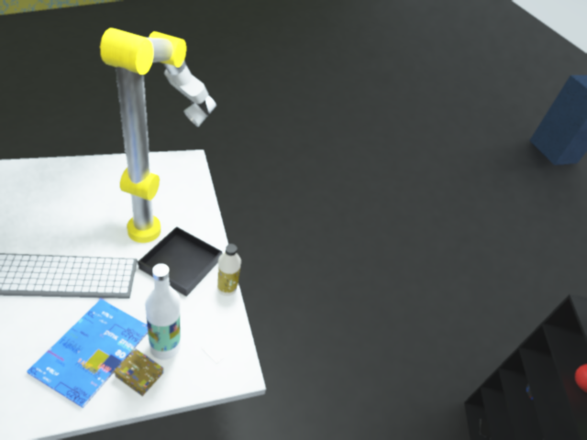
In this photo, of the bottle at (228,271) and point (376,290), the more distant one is point (376,290).
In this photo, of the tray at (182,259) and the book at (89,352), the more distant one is the tray.
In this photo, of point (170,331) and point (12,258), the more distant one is point (12,258).
